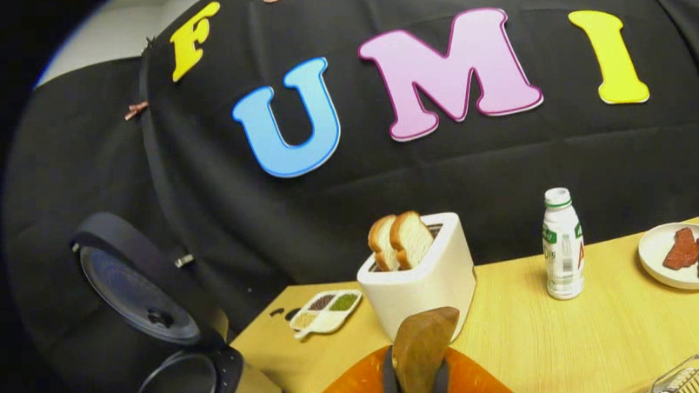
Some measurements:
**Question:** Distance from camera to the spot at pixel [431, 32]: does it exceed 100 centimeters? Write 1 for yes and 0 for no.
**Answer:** 0

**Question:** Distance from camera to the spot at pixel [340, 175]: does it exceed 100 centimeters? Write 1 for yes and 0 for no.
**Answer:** 0

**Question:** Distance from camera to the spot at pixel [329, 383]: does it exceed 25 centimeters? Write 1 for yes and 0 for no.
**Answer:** 1

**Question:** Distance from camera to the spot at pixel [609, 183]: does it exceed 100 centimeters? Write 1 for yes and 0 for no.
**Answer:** 0

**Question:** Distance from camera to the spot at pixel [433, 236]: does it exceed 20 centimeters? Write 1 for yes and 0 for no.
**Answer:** 1

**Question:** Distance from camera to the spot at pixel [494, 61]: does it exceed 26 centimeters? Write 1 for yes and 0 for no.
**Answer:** 1

